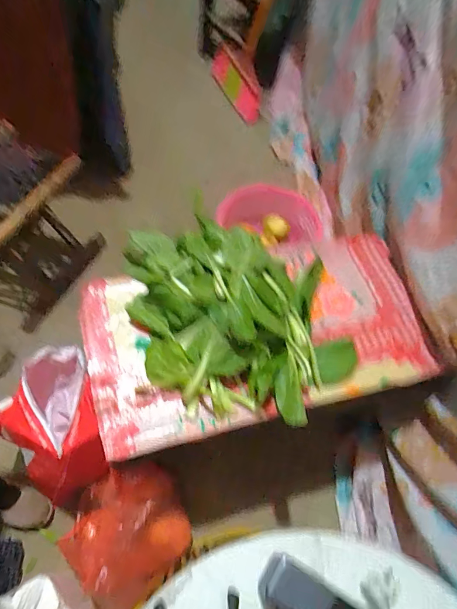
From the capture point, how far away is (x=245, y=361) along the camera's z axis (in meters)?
0.668

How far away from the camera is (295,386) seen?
0.636m

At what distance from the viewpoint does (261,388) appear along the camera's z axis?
661 millimetres

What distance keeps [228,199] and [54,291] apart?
0.678 meters

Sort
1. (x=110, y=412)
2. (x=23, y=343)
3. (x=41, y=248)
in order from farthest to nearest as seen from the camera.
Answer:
(x=41, y=248)
(x=23, y=343)
(x=110, y=412)

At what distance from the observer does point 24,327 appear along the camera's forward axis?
3.537ft

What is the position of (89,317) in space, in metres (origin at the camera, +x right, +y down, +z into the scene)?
(-0.287, 0.033, 0.735)

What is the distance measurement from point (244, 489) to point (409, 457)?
418mm

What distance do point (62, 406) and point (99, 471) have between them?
0.195 metres

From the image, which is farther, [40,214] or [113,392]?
[40,214]

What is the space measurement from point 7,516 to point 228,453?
57.8 centimetres

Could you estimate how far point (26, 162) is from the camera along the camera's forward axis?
996 millimetres

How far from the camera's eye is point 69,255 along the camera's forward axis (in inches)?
46.95

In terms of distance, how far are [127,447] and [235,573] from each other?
27.6 cm

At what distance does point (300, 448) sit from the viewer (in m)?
0.942

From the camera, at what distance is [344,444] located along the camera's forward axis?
908 mm

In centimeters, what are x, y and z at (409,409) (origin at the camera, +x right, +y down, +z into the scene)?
(41.5, 25.3, 85.5)

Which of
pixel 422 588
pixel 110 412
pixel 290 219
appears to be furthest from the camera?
pixel 290 219

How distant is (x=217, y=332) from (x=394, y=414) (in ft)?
1.659

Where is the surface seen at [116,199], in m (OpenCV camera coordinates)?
(-0.423, -0.365, 1.426)

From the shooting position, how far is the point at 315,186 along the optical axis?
157.6 cm

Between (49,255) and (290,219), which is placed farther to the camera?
(290,219)

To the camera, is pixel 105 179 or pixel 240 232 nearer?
pixel 240 232
